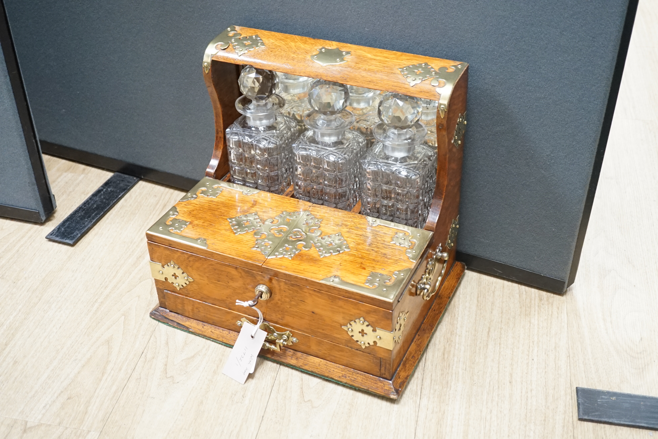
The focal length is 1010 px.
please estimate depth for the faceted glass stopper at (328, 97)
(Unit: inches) 49.0 inches.
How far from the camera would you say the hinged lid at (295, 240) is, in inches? 48.6 inches.
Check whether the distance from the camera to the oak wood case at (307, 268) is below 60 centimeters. No.
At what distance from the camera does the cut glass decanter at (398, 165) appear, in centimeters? 124.7 centimeters.
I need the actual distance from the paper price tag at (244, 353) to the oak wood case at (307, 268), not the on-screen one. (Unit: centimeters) 14.8 centimeters.
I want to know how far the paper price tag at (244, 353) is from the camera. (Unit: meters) 1.258 meters.
